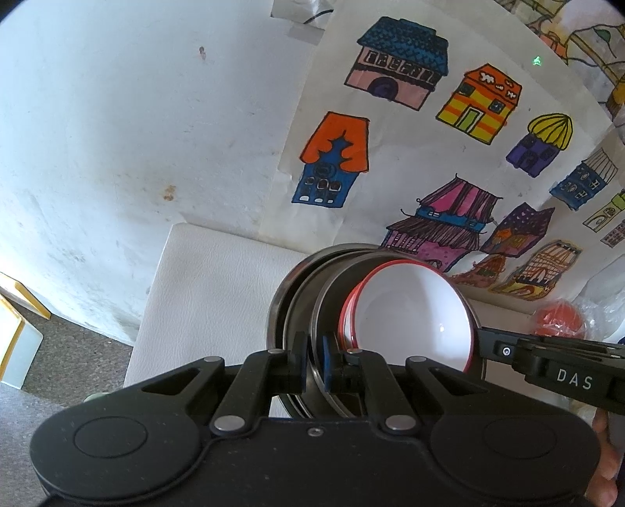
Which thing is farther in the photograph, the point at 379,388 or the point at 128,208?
the point at 128,208

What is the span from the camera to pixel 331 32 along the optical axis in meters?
0.108

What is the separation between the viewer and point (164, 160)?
18.5 centimetres

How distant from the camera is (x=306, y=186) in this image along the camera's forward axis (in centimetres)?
19.8

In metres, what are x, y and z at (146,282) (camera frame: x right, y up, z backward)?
(-0.231, -0.020, -0.351)

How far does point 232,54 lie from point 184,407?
162mm

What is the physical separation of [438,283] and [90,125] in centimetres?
28.2

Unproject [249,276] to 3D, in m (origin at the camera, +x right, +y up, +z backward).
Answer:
(-0.052, -0.006, -0.227)

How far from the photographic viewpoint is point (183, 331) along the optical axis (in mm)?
190

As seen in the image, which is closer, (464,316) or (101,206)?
(464,316)

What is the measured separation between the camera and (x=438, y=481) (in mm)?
40

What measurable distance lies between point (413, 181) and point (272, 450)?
176 millimetres

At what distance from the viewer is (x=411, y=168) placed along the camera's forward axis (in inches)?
6.78

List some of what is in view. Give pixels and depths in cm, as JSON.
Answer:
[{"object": "white counter", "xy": [218, 281], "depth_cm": 21.8}]

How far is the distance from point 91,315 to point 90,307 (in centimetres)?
6.4

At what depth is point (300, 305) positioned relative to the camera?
18.3 centimetres

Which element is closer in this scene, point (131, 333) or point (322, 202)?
point (322, 202)

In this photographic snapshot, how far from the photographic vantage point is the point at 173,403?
0.206 feet
